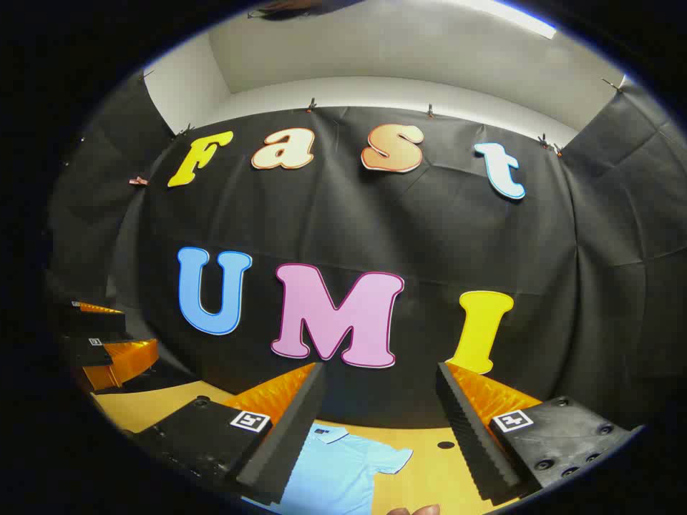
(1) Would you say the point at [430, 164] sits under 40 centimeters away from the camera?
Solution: No
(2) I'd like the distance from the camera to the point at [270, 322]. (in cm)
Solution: 61.4 centimeters
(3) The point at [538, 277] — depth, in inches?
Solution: 20.9 inches
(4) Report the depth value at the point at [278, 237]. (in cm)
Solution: 64.9 centimeters
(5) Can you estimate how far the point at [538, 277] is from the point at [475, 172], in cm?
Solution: 45.7 centimeters
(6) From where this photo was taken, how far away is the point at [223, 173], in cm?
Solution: 70.2 centimeters
